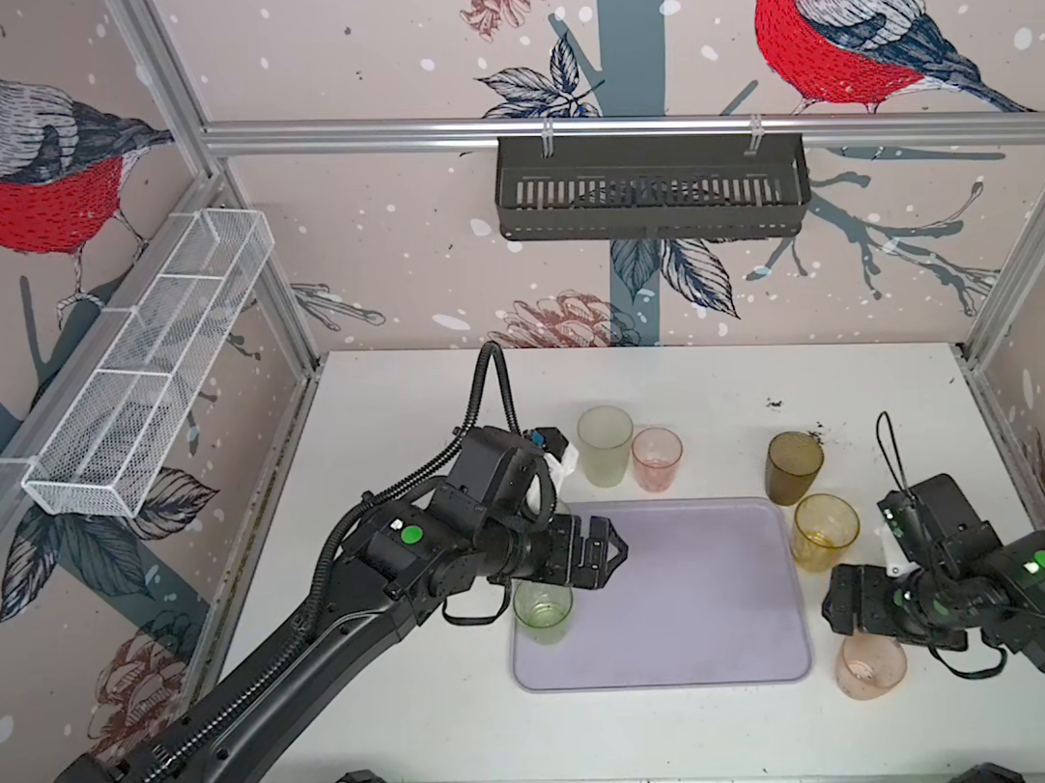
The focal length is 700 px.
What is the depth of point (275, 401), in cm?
119.5
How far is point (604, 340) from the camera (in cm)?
125.6
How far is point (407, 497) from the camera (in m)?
0.567
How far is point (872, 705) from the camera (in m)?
0.845
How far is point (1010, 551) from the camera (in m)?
0.526
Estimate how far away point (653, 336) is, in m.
1.252
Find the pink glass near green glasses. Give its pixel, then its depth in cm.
(656, 452), 105.7 cm
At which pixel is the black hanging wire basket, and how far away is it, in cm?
(549, 188), 95.2 cm
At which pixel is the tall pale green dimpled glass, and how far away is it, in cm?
(604, 433), 98.6 cm
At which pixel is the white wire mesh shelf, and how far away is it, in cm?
(93, 462), 70.3 cm
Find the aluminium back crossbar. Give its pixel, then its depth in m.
(512, 133), 0.938 m
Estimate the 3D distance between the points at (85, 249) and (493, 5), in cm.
54.2
